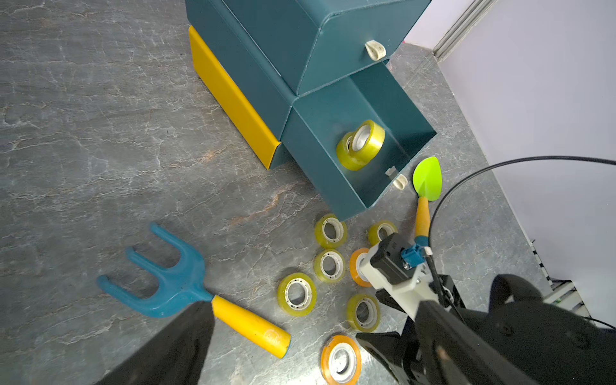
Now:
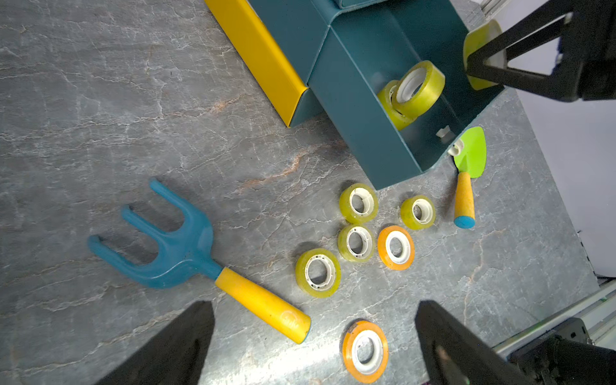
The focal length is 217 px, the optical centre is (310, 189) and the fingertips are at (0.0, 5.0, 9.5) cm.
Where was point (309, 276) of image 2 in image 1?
[289, 298]
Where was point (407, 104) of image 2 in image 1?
[359, 152]
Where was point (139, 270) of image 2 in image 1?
[142, 303]
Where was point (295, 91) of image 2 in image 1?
[271, 144]
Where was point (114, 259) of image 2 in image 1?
[121, 294]
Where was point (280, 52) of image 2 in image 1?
[257, 116]
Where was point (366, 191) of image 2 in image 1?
[336, 219]
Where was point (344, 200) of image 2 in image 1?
[318, 228]
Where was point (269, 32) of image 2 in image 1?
[248, 101]
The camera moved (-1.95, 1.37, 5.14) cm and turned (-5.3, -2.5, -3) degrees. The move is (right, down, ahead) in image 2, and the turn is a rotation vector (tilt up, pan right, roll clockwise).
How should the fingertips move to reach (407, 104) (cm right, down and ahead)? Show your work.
Same point in image 1: (359, 152)
Lens distortion: small
Corrected for the turn = (359, 152) rotated by (5.3, 2.5, 3) degrees = (373, 133)
Shift in x = 373 - 407 = -34 px
Pixels from centre = 373 - 310 = 63 px
Depth = (focal length · move right - pixels from centre · move ahead) / shift = (217 · (-1.95) - 63 · 5.14) / (-34) = (-423.15 - 323.82) / (-34) = -746.97 / (-34) = 22.0 cm
Right of the camera ≈ 9.9 cm
Down from the camera ≈ -8.1 cm
From the fingertips = (right, down, depth) - fingertips = (9.9, -8.1, 22.0) - (0.0, 5.0, 9.5) = (9.9, -13.1, 12.5) cm
Is that point where the fingertips would close? no
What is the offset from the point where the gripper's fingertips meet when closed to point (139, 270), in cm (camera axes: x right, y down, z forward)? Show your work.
Same point in image 1: (142, 303)
Lens distortion: small
Corrected for the turn = (142, 303) rotated by (5.3, 2.5, 3) degrees = (158, 268)
Shift in x = 158 - 139 = 19 px
Pixels from centre = 158 - 310 = -152 px
Depth = (focal length · move right - pixels from centre · move ahead) / shift = (217 · (-1.95) - (-152) · 5.14) / 19 = (-423.15 - (-781.28)) / 19 = 358.13 / 19 = 18.8 cm
Right of the camera ≈ -14.9 cm
Down from the camera ≈ 6.6 cm
From the fingertips = (right, down, depth) - fingertips = (-14.9, 6.6, 18.8) - (0.0, 5.0, 9.5) = (-14.9, 1.6, 9.3) cm
Is that point where the fingertips would close? no
